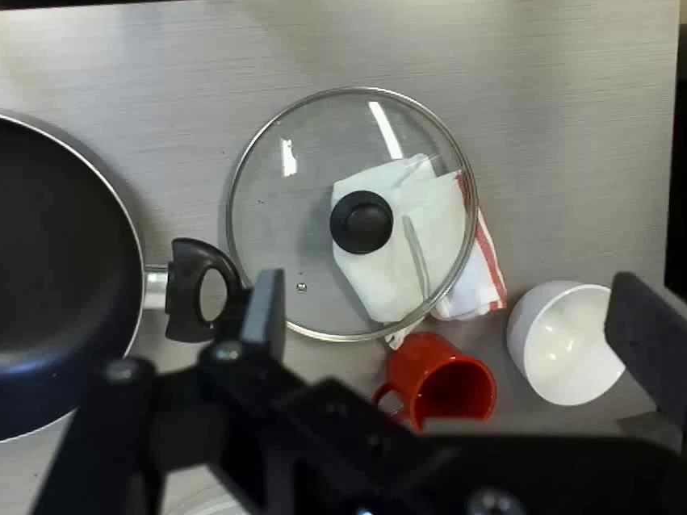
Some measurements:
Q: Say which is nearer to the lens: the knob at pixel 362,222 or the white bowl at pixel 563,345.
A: The knob
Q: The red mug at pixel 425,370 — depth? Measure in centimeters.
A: 56.1 cm
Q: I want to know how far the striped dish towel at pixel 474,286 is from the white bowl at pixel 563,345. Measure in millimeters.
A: 134 mm
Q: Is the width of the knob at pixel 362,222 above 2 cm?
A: Yes
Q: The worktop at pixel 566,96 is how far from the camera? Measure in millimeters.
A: 617 mm
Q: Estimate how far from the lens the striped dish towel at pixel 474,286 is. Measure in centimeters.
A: 60.2 cm
